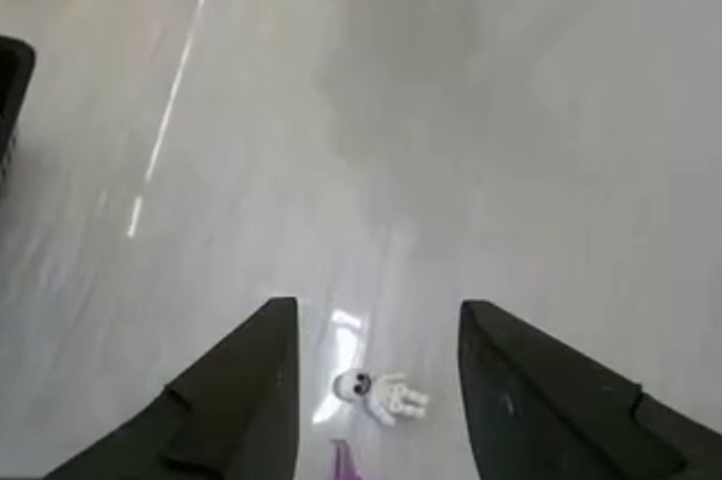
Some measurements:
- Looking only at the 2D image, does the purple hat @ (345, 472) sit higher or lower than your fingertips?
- Lower
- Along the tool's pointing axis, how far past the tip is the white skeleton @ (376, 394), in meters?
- Roughly 0.143 m
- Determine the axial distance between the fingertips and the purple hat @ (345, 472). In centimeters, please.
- Roughly 12.8 cm
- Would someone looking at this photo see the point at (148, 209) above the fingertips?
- Yes
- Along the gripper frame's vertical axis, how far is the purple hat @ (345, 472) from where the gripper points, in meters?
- 0.134 m down
